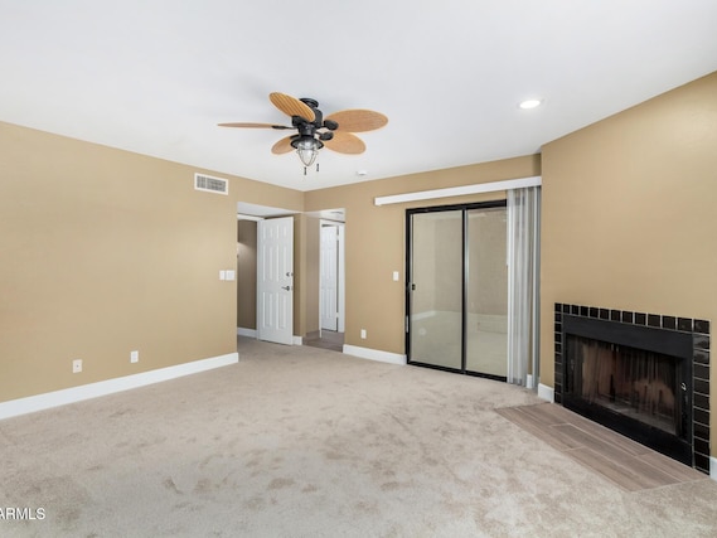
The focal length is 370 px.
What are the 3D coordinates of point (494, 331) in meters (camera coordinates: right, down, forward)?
(1.60, 0.74, 4.33)

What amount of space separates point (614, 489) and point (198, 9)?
3.43m

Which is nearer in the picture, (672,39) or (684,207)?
(672,39)

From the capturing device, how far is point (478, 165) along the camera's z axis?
4.34m

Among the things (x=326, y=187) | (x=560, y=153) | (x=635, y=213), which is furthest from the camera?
(x=326, y=187)

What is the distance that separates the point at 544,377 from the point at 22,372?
4.87 meters

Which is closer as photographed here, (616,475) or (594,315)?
(616,475)

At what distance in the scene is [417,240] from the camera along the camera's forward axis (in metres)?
4.92

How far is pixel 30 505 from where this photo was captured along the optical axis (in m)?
2.01

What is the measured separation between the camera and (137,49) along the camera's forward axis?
2076 mm

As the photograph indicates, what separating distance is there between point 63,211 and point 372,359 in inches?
154

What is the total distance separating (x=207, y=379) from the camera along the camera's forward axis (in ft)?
13.9

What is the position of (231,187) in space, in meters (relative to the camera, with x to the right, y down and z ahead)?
(-1.71, -1.10, 4.95)

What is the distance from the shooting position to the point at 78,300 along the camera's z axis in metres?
3.59

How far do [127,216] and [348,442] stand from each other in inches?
128

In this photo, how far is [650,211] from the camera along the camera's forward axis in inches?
106

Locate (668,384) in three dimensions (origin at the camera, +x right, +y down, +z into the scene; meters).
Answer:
(2.20, 0.82, 2.60)

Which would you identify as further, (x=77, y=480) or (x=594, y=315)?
(x=594, y=315)

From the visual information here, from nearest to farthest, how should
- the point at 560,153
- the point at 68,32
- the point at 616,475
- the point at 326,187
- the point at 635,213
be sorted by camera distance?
1. the point at 68,32
2. the point at 616,475
3. the point at 635,213
4. the point at 560,153
5. the point at 326,187

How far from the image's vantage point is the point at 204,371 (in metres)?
4.60

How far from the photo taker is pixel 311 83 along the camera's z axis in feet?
7.92

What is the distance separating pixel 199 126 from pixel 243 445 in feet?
8.66

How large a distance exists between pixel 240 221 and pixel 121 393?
12.3ft
